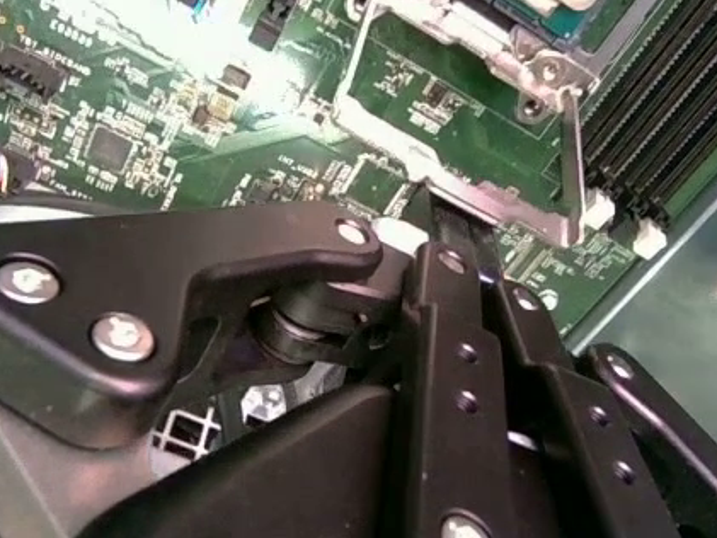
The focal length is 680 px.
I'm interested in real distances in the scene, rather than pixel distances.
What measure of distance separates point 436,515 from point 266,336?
0.176ft

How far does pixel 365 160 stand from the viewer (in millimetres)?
203

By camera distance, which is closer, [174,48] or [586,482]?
[586,482]

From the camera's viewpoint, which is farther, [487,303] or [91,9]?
[91,9]

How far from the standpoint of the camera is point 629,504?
0.251 feet

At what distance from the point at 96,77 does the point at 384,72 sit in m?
0.080

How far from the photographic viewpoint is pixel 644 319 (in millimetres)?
209

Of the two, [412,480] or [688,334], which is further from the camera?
[688,334]

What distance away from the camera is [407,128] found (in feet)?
0.644

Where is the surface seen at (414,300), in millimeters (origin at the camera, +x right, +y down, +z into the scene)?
(9, 5, 105)

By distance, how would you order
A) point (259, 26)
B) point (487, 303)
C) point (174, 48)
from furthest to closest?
point (174, 48), point (259, 26), point (487, 303)

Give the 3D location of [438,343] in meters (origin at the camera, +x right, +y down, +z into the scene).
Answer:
(0.011, 0.010, 0.091)

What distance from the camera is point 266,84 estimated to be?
0.191 m

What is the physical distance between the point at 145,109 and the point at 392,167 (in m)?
0.073

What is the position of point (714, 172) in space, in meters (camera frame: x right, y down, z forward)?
(0.108, -0.029, 0.200)

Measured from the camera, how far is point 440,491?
66mm

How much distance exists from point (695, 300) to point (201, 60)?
15.7cm

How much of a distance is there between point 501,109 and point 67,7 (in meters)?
0.121

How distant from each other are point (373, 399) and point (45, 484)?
3.8cm

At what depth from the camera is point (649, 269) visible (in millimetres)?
214

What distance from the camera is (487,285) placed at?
128 millimetres

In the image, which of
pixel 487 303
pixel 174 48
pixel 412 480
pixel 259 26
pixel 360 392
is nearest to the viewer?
pixel 412 480

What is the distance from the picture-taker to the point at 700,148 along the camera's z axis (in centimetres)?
19.4
